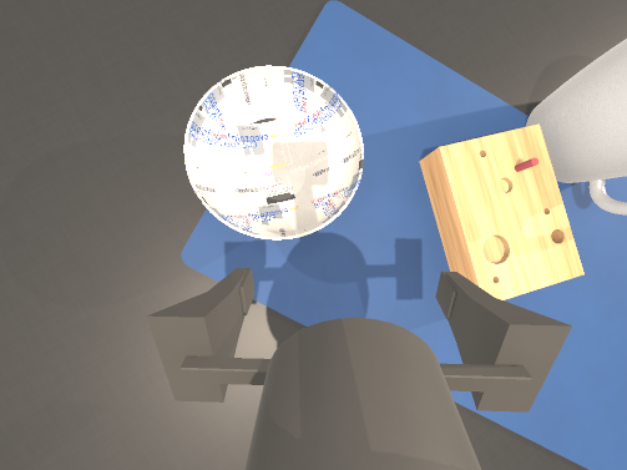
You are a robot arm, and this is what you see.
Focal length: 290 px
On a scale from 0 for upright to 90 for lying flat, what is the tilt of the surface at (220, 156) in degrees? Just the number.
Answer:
42
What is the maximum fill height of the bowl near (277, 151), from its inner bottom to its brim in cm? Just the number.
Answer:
5
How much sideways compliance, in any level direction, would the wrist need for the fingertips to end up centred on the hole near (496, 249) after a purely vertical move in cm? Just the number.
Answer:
13
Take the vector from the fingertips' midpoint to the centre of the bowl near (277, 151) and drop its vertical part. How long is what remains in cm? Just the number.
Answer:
9
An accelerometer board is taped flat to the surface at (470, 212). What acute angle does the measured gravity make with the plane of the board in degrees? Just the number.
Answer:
90
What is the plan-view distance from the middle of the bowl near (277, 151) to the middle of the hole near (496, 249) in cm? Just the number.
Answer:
18
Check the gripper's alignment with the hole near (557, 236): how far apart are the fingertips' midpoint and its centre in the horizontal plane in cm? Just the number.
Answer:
18
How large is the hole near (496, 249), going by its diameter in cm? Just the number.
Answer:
2
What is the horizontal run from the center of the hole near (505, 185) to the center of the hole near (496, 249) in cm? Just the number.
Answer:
5
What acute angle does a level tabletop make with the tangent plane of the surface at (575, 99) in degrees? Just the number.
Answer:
86
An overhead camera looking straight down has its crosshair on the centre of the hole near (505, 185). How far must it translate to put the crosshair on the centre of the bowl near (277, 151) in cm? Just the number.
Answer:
18
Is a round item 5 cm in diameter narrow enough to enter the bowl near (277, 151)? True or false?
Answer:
True.
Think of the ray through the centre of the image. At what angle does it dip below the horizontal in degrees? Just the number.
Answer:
82
